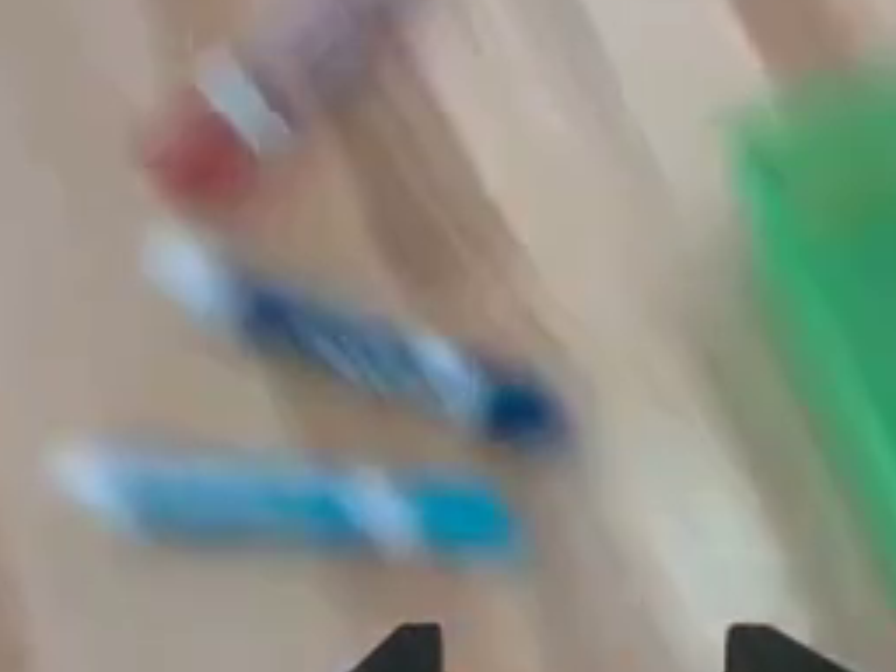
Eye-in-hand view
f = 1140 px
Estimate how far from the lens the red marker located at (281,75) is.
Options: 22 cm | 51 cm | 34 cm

34 cm

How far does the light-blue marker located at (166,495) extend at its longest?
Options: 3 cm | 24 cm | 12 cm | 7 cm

12 cm

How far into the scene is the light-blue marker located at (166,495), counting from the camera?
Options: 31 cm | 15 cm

31 cm

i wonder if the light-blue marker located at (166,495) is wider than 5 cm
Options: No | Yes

No

